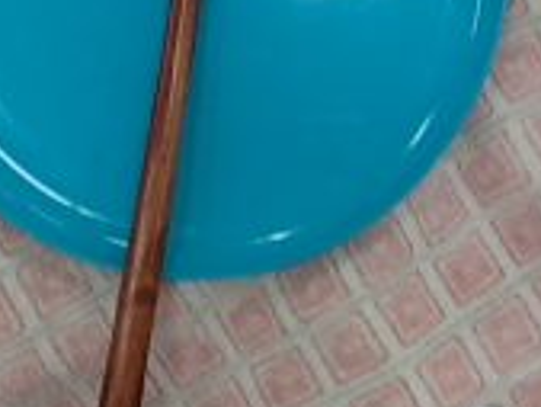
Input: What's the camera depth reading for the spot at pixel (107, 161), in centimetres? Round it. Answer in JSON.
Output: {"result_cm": 28}
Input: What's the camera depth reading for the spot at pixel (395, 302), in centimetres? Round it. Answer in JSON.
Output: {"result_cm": 29}
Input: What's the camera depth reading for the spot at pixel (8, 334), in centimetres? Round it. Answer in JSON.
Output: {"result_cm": 28}
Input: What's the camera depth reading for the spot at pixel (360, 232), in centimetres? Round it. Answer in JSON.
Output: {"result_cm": 29}
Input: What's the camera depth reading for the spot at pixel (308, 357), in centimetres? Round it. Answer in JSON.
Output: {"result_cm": 29}
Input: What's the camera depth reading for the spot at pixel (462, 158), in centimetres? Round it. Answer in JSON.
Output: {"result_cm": 29}
